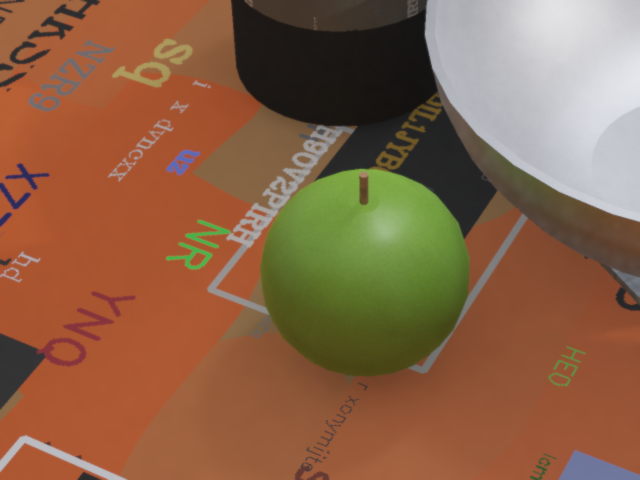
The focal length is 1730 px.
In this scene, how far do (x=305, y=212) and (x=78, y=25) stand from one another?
0.185m

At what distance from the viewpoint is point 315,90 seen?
57.1cm

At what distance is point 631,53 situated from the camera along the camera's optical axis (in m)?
0.588

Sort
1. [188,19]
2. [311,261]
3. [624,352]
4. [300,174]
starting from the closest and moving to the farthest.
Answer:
[311,261], [624,352], [300,174], [188,19]

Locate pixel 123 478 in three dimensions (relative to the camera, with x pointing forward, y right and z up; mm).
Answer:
(480, -55, -66)

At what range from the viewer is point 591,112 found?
0.574 m

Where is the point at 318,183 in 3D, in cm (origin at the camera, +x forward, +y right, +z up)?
(49.0, 0.0, 1.6)

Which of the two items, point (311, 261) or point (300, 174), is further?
point (300, 174)

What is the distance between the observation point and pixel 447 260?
0.477 metres

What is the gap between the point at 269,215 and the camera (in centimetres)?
55.5

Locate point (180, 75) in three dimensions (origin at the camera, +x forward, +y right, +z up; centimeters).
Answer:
(60.7, -4.9, 5.8)

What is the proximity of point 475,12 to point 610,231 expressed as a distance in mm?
119

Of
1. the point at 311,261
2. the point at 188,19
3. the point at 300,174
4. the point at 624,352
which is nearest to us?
the point at 311,261

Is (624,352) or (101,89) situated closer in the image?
(624,352)

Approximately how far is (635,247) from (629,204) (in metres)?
0.080

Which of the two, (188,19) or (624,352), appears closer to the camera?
(624,352)

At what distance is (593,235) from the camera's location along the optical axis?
0.472 metres

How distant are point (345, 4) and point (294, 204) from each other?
3.47 inches

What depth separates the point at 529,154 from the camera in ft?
1.807

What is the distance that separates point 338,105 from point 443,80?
0.262 feet

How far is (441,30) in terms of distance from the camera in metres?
0.530

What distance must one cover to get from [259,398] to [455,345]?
61 millimetres

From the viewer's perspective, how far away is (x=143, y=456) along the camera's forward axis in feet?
1.594
